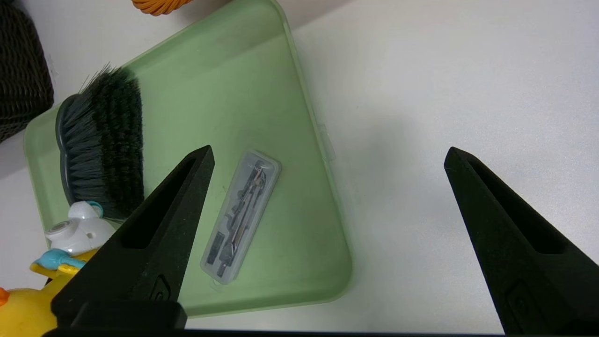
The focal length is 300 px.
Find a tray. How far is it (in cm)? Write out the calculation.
Pixel: (225, 99)
Edge pixels: (193, 24), (272, 307)
Apparent span = sqrt((272 - 193)^2 + (307 - 24)^2) = 294 px
Physical span ≈ 27.5 cm
Distance from the camera = focal length * physical span / apparent span = 300 * 27.5 / 294 = 28.1 cm
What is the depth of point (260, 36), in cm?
26.8
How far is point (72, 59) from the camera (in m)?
0.358
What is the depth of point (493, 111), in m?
0.208
